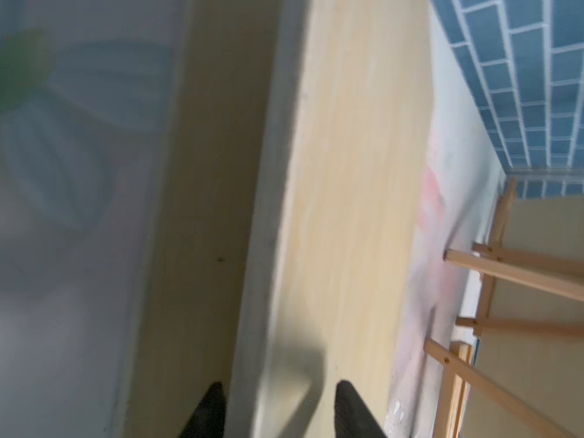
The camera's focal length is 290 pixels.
**Relative to the gripper, is the plywood board at (349, 308) on the left? (Y/N)**
N

**How far does the camera sit from the plywood board at (349, 308) (centimetres)?**
Around 12 centimeters

